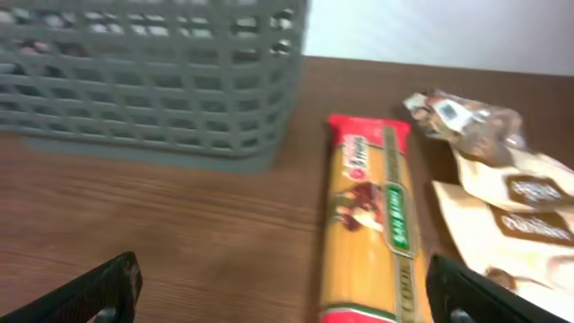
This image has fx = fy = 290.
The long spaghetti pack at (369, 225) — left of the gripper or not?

no

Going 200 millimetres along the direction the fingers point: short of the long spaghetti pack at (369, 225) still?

no

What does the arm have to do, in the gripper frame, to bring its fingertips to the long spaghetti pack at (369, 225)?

right: 70 millimetres, then down: 80 millimetres, then forward: 128 millimetres

